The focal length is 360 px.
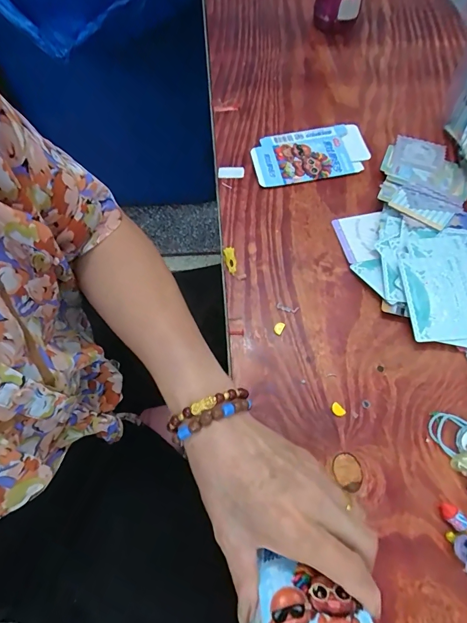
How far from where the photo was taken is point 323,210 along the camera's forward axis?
1.412 feet

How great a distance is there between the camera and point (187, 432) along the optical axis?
241mm

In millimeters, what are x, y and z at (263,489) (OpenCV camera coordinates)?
(18, 110, 223)

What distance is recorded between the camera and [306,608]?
21.2 centimetres

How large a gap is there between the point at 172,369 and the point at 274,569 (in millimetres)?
147

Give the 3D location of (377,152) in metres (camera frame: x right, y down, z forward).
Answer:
(0.188, -0.208, 0.472)

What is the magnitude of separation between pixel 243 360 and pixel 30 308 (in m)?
0.190

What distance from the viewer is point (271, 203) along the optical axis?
0.437 m

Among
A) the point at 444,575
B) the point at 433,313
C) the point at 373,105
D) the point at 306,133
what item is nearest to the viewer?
the point at 444,575

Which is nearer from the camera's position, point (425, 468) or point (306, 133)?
point (425, 468)

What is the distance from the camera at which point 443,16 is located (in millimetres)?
541

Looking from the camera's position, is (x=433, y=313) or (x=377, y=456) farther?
(x=433, y=313)

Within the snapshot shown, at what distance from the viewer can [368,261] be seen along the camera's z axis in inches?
15.37

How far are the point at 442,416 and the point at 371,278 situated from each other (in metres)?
0.147

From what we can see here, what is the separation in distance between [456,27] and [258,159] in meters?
0.387

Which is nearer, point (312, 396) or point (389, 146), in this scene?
point (312, 396)

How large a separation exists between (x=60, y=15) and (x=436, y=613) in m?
0.948

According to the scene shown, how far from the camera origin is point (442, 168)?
442 mm

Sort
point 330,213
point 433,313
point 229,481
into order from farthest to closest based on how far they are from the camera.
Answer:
point 330,213, point 433,313, point 229,481

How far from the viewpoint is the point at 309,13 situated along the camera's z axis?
0.581 meters

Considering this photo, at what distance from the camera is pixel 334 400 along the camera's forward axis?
0.336 metres

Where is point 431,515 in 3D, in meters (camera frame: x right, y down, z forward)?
(0.162, 0.166, 0.295)

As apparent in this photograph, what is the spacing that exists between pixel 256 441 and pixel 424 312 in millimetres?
217
